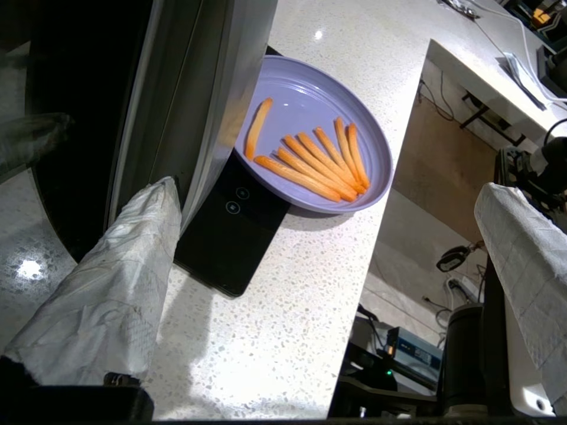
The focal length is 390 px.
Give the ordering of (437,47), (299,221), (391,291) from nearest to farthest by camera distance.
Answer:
(299,221), (437,47), (391,291)

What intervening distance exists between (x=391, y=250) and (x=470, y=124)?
113.6cm

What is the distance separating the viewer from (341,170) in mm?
387

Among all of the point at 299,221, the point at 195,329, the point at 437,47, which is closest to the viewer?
the point at 195,329

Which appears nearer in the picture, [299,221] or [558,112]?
[299,221]

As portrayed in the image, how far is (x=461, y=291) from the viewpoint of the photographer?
56.86 inches

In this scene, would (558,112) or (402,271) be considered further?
(402,271)

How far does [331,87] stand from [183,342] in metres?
0.311

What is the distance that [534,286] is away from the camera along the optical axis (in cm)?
9.1

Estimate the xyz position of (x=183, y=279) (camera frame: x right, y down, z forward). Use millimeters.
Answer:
(-73, 50, 288)

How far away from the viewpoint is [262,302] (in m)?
0.310

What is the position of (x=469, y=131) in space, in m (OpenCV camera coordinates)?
(1.054, -0.460, 2.151)

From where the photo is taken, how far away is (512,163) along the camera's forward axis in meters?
0.667

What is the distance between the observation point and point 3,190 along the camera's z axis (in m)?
0.264

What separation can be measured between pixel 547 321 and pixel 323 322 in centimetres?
25.5

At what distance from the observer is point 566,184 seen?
0.615 meters

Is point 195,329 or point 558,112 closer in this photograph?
point 195,329

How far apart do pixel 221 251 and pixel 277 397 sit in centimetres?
11.8

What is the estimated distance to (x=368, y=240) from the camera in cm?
39.5

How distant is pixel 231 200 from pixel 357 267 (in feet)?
0.455

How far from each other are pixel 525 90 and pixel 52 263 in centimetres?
87.8

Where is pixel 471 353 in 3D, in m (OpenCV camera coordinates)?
(0.285, 0.214, 0.568)

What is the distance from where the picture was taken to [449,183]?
1813 mm
